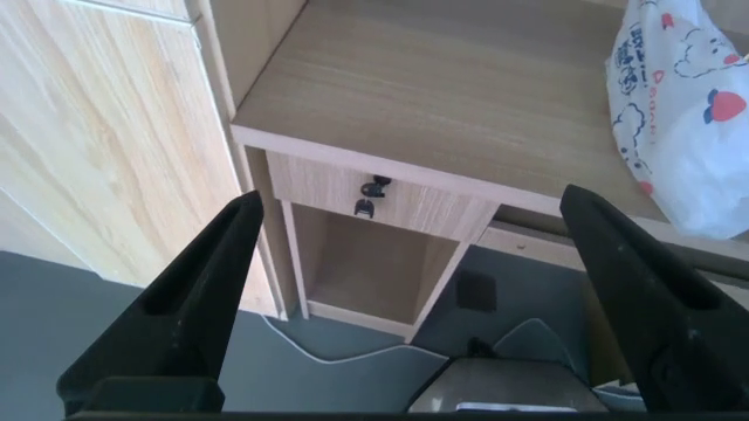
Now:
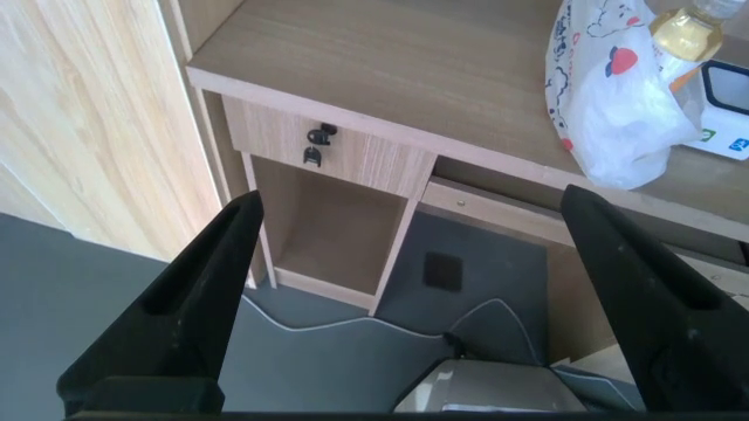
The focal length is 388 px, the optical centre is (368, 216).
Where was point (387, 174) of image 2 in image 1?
[442, 221]
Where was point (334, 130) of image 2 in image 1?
[387, 181]
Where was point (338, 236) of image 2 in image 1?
[370, 264]
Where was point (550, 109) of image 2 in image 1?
[622, 148]
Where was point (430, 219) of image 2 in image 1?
hidden
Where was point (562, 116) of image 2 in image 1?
[641, 159]
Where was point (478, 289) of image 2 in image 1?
[515, 309]
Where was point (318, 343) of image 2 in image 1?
[356, 375]
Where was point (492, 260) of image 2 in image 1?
[526, 276]
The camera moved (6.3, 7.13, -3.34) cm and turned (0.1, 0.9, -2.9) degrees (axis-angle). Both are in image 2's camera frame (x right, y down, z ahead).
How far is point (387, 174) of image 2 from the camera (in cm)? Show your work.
Match in image 1: (442, 221)
Lens distortion: small
Without the rotation = (442, 221) rotated by (-0.1, -0.9, 2.9) degrees = (435, 225)
Disparity in y = 225 − 174 = 51 px
Pixels from centre = 225 − 216 = 9 px
Depth = (focal length × move down − pixels from centre × move ahead) / disparity = (388 × 7.13 − 9 × (-3.34)) / 51 = (2766.44 − (-30.06)) / 51 = 2796.5 / 51 = 54.8 cm
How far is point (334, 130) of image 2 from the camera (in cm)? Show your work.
Match in image 1: (387, 181)
Lens distortion: small
Without the rotation = (387, 181) rotated by (-0.1, -0.9, 2.9) degrees = (383, 183)
Disparity in y = 183 − 130 = 53 px
Pixels from centre = 183 − 216 = -33 px
Depth = (focal length × move down − pixels from centre × move ahead) / disparity = (388 × 7.13 − (-33) × (-3.34)) / 53 = (2766.44 − 110.22) / 53 = 2656.22 / 53 = 50.1 cm
